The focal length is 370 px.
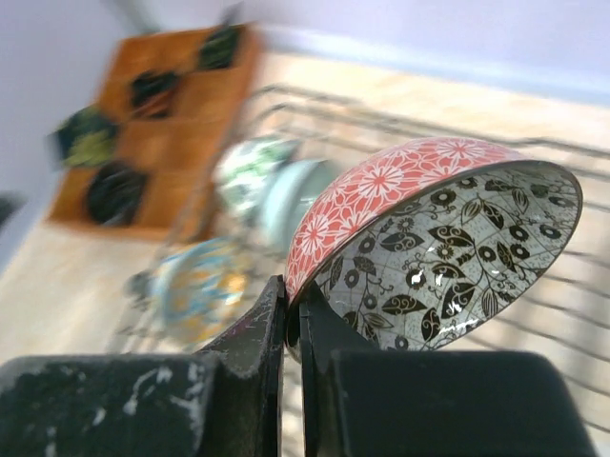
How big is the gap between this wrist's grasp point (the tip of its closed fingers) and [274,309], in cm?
4.3

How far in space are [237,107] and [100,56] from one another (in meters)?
0.35

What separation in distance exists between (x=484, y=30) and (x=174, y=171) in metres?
0.43

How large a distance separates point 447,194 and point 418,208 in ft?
0.04

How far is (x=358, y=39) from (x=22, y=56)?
522 mm

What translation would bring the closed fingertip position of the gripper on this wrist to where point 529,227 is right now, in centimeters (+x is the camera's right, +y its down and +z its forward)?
(9.9, -2.2, 0.8)

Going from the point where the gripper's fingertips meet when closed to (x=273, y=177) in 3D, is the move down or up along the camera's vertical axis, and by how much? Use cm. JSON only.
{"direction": "up", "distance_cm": 7.5}

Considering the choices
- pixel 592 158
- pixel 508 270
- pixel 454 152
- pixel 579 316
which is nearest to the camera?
pixel 454 152

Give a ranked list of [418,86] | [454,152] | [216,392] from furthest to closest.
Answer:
[418,86]
[454,152]
[216,392]

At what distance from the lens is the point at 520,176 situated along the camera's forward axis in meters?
0.14

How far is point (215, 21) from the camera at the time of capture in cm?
65.1

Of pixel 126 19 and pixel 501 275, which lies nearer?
pixel 501 275

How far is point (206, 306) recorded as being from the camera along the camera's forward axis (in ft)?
1.30

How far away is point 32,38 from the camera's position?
58.2cm

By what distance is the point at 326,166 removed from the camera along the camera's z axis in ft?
1.31

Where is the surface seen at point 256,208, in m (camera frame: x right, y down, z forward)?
(-0.050, -0.024, 0.394)

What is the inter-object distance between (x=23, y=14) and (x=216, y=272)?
0.53 meters

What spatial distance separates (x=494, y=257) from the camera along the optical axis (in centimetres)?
17.0

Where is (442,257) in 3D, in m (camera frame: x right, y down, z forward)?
(0.066, 0.012, 0.178)

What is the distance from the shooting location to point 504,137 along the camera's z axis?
1.436ft

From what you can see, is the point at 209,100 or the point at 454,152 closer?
the point at 454,152

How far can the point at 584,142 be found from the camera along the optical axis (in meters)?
0.41

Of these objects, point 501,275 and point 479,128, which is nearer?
point 501,275

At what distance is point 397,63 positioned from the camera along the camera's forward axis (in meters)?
0.52

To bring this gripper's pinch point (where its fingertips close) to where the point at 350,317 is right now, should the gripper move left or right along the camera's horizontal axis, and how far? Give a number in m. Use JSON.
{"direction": "right", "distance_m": 0.024}

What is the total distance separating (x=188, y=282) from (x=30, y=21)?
0.53m

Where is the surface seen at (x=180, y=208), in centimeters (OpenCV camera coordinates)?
(-17.7, -3.2, 53.1)
